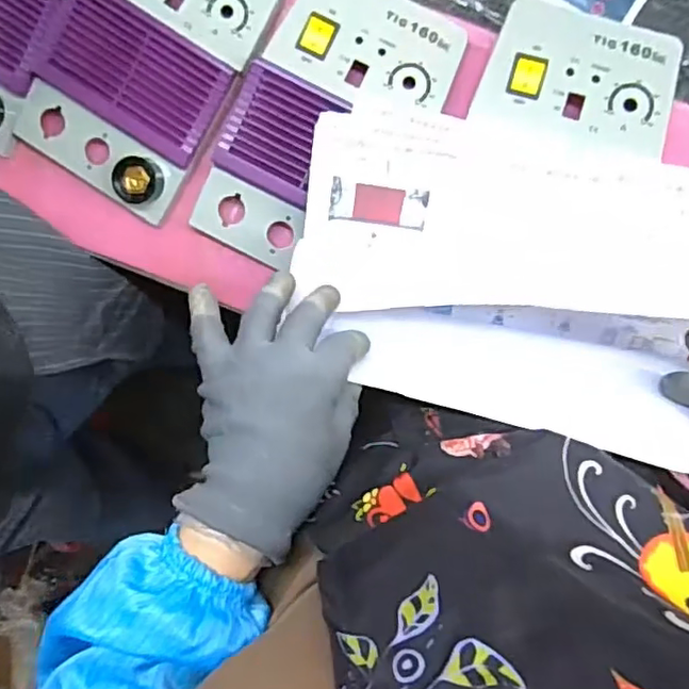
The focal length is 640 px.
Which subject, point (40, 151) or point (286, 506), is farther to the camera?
point (40, 151)

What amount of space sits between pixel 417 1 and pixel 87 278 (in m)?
0.37

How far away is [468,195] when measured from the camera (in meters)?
0.47

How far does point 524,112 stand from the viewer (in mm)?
499

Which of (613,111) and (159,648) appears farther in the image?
(613,111)

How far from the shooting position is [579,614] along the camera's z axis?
245 millimetres

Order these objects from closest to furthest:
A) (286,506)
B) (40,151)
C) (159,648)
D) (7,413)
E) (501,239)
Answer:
(159,648) → (286,506) → (7,413) → (501,239) → (40,151)

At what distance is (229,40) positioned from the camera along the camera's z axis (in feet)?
1.69

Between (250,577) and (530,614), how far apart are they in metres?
0.16

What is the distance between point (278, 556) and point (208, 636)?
5.6 centimetres

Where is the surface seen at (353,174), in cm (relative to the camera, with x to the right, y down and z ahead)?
(0.4, -12.7, 47.5)

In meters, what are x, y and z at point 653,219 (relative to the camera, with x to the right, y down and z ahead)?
(0.213, -0.088, 0.458)

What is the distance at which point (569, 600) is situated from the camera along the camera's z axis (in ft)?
0.83

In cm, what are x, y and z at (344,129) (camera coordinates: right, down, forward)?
(-0.2, -15.5, 46.1)

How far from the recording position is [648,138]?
1.634ft

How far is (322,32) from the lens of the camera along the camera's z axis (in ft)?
1.66

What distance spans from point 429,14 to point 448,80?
5.8 cm

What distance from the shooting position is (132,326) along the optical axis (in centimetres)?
66.3

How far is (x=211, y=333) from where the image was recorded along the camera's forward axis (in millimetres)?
390

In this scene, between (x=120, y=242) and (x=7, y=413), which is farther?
(x=120, y=242)

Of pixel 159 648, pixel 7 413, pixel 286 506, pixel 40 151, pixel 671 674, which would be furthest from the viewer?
pixel 40 151

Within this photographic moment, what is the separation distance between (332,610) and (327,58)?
424 millimetres

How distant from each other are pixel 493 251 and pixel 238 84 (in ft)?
0.81
